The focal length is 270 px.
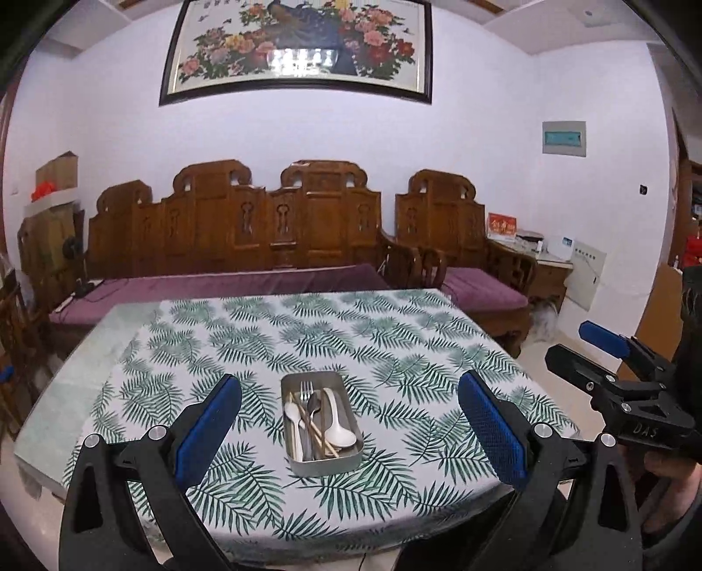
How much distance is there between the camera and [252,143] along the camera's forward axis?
1363 mm

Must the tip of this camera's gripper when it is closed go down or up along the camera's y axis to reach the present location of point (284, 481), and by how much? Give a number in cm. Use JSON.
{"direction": "down", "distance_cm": 25.7}

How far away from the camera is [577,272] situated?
56.79 inches

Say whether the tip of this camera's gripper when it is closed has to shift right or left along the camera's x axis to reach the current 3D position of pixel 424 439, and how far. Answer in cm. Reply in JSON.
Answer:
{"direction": "right", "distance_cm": 13.7}

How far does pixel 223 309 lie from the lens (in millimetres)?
845

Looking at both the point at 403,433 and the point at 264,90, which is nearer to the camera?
the point at 403,433

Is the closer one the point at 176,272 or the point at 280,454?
the point at 280,454

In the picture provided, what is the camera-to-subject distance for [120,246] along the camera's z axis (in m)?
1.301

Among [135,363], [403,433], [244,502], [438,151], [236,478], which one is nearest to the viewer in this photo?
[244,502]

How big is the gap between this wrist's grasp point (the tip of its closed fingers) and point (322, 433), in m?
0.355

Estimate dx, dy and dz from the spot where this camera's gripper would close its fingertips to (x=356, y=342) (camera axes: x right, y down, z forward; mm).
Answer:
(16, 84, 597)

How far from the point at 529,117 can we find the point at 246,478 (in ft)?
8.936

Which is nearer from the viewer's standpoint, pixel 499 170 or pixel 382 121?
pixel 382 121

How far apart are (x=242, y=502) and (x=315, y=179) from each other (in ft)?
5.202

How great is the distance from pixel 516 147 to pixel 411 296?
1.728 m

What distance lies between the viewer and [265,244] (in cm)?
151.8

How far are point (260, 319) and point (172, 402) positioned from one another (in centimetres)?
39.9

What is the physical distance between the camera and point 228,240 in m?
1.470

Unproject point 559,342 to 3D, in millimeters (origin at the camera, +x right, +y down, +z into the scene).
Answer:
(1566, 325, 1567)

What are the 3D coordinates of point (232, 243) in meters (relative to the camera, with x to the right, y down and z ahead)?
(-0.703, -0.333, 1.478)

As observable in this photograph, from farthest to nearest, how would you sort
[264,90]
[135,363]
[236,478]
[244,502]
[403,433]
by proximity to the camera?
[264,90] → [135,363] → [403,433] → [236,478] → [244,502]

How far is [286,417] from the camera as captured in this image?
18.02 inches

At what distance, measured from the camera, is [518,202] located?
1797mm

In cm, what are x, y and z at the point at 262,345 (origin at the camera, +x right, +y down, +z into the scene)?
(-23.7, 12.3, 69.2)

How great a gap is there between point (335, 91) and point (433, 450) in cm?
181.4

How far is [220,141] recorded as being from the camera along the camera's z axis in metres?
1.308

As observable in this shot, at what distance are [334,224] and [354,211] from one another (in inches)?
5.83
